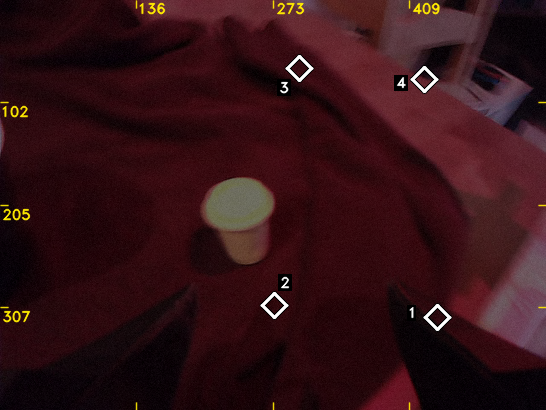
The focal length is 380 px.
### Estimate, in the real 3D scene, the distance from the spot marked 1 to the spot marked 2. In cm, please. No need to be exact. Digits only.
12

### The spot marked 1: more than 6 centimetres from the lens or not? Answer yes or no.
yes

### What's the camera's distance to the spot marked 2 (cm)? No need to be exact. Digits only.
20

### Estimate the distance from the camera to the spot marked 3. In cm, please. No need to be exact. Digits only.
38

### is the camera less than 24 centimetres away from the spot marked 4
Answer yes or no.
no

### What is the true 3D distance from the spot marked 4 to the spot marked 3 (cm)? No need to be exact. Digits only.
22

